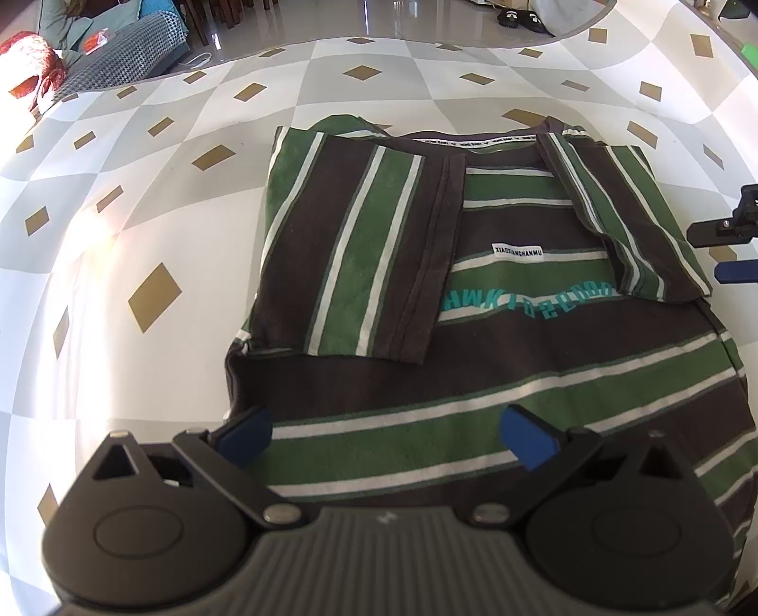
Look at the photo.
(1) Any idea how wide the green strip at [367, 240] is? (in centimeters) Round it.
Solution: About 2 cm
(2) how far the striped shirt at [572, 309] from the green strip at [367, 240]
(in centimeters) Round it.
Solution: About 14 cm
